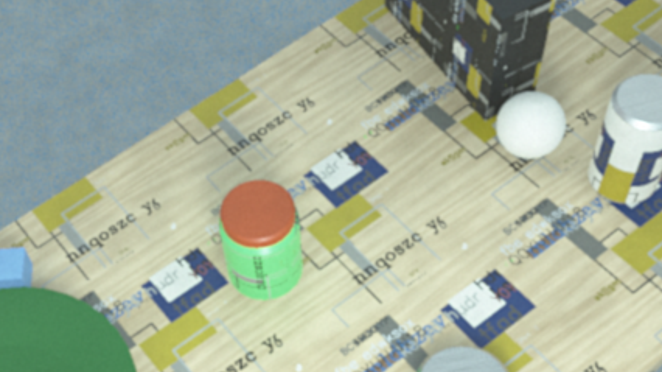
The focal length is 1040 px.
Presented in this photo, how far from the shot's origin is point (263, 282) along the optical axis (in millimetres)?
981

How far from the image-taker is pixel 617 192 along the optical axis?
3.463ft

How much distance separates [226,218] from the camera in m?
0.941

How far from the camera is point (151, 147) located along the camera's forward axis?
112.7cm

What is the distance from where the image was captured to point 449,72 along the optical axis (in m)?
1.159

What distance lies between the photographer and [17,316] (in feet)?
3.258

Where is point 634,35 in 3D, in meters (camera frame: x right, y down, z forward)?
(0.327, -0.162, 1.200)

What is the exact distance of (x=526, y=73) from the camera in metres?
1.109

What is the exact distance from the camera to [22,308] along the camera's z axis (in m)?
0.995
